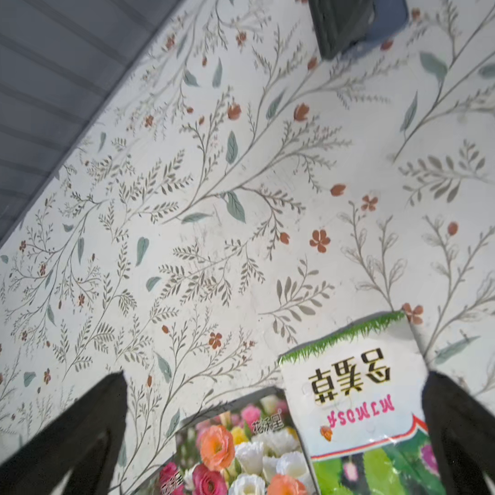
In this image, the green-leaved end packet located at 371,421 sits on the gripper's right.
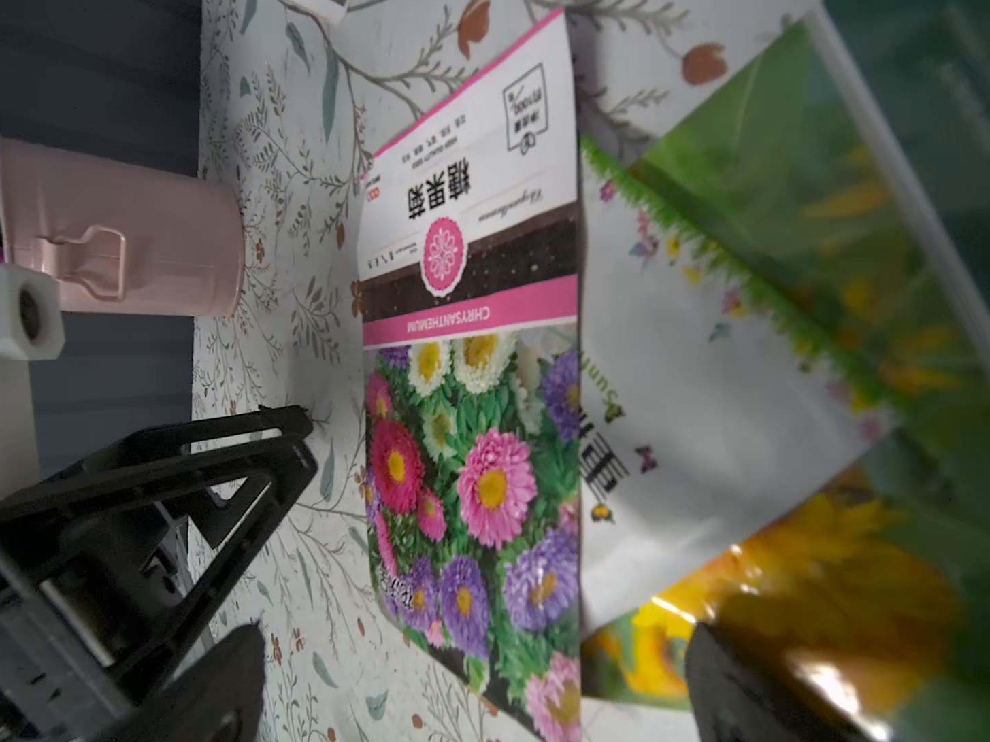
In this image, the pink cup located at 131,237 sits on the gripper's left.
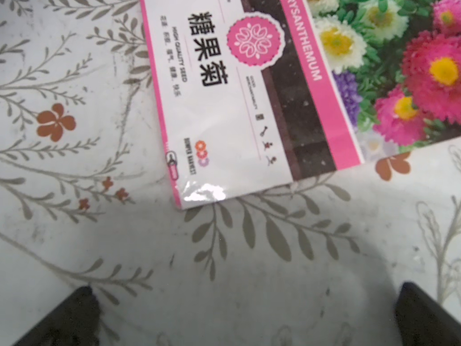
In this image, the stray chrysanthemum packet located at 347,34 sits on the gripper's right.
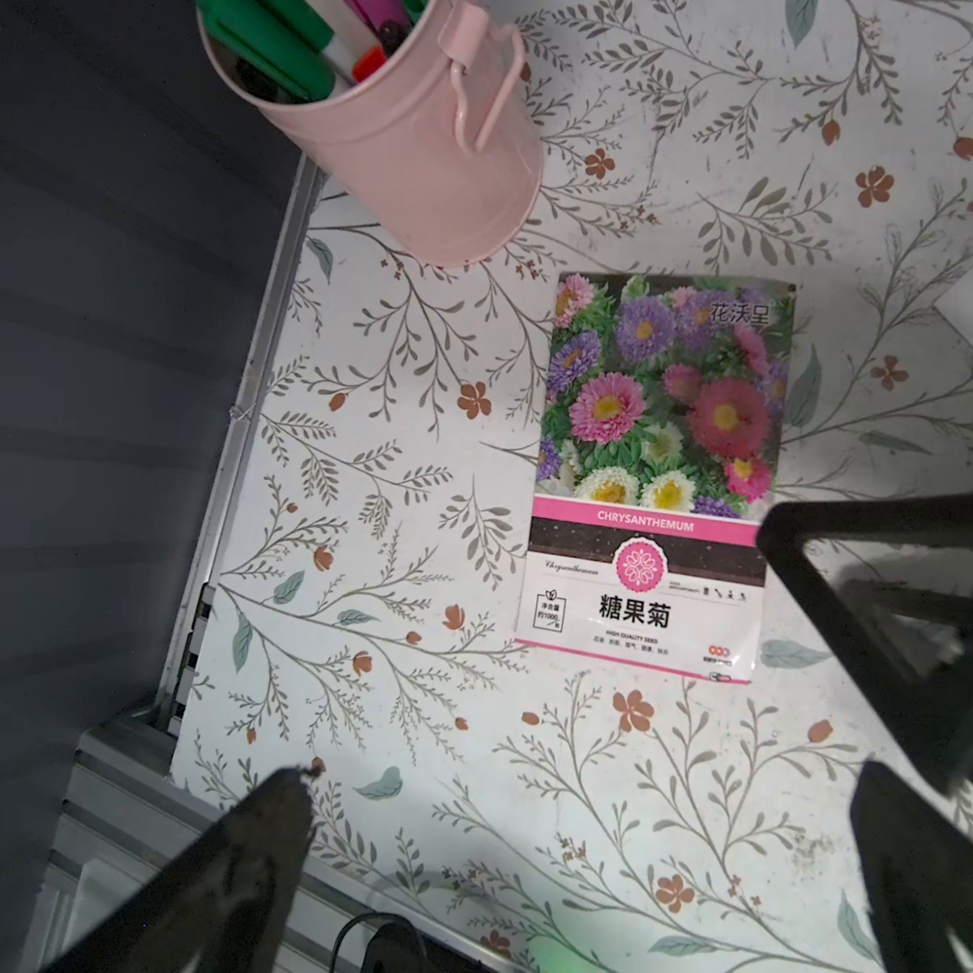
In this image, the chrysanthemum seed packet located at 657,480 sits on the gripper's right.
